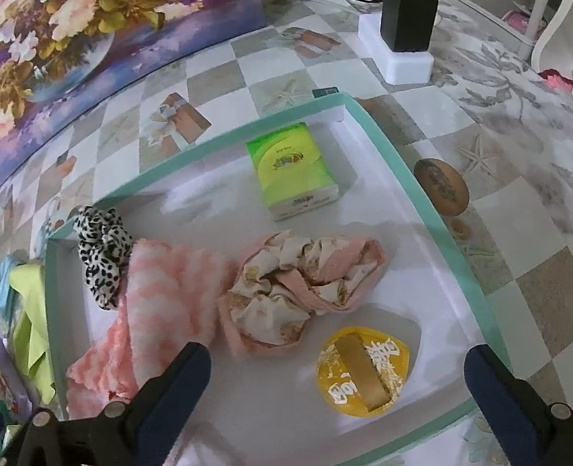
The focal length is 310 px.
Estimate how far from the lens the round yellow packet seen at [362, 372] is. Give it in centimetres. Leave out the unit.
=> 14.8
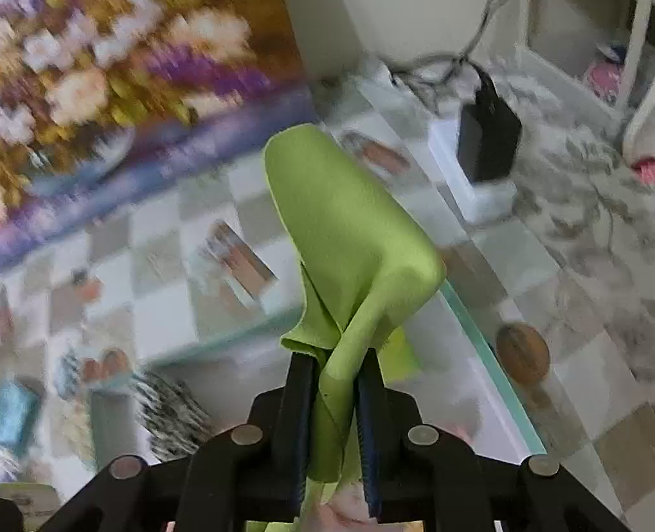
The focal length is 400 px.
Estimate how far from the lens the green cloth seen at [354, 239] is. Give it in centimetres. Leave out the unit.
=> 12.8
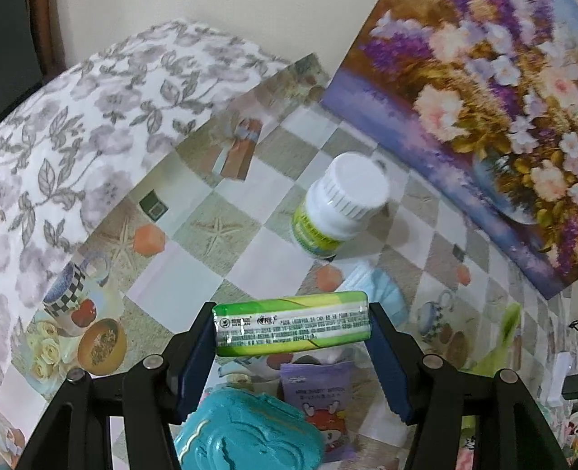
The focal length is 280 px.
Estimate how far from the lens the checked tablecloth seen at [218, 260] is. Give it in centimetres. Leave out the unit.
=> 25.0
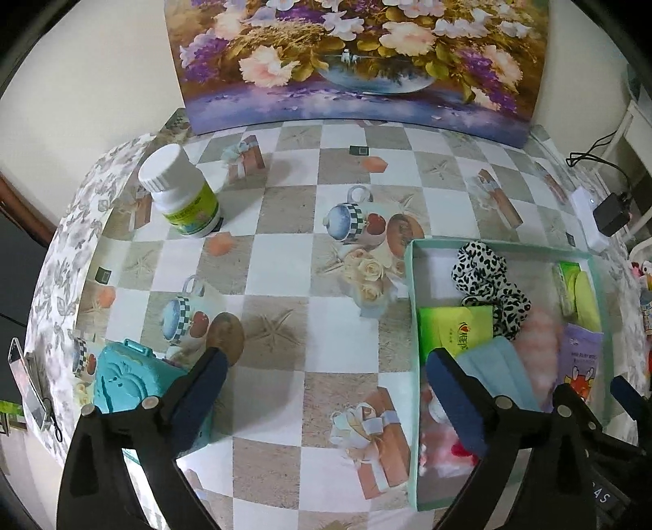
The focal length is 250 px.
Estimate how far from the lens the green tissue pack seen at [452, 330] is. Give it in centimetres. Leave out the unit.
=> 17.3
